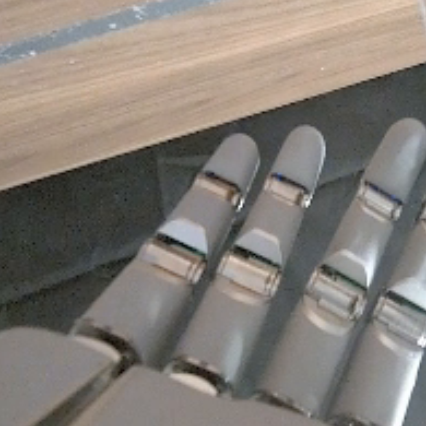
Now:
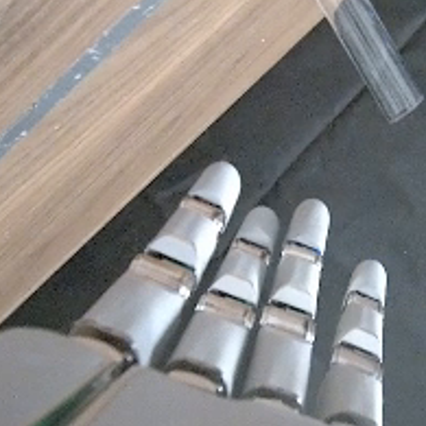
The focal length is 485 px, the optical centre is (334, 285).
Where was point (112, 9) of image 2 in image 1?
out of view
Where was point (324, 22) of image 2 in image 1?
[388, 78]
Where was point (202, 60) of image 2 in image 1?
[253, 61]
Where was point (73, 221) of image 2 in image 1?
[61, 147]
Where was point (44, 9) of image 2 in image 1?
out of view
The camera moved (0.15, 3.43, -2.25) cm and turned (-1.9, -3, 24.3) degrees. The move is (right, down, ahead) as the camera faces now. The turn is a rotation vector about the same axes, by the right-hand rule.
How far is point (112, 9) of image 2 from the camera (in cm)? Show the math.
Same point in image 1: out of view, so can't triangulate
Estimated depth ≈ 26.3 cm
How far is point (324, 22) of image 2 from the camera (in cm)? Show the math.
Same point in image 1: (388, 78)
Lens distortion: small, but non-square pixels can throw off triangulation
Estimated depth ≈ 54.2 cm
